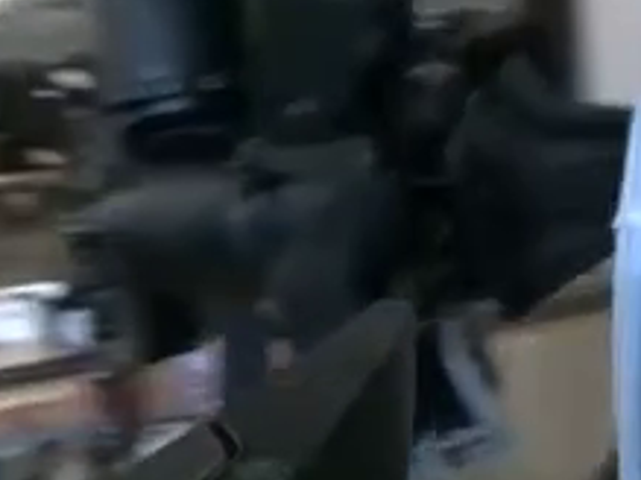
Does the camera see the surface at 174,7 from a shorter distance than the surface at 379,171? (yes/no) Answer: No.
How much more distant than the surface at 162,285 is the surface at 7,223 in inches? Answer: 182.3
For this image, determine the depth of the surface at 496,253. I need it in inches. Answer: 10.6
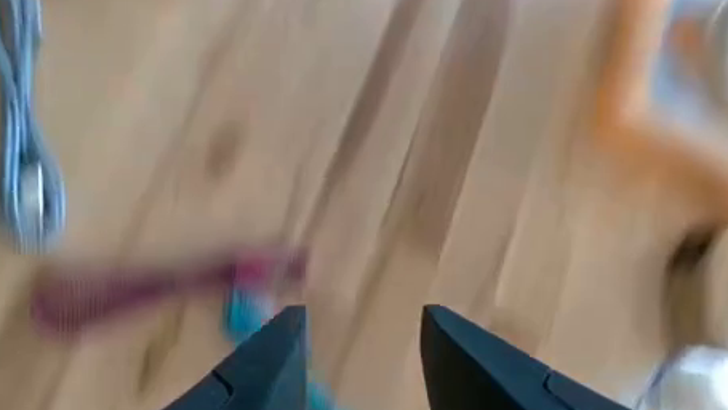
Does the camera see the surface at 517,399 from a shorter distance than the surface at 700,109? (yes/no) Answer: Yes.
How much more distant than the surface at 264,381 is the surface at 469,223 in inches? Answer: 11.2
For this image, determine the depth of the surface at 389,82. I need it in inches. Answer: 14.3
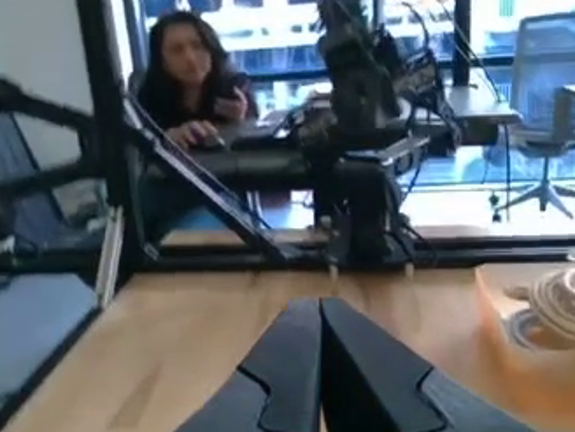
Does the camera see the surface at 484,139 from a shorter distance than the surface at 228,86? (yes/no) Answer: Yes.
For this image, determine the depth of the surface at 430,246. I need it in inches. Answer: 33.5
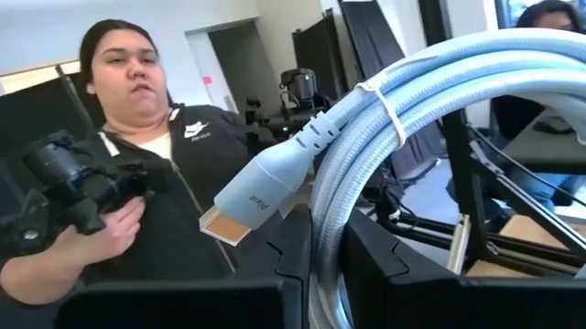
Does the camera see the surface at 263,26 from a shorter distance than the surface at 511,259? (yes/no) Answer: No.
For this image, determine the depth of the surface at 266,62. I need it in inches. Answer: 152.1
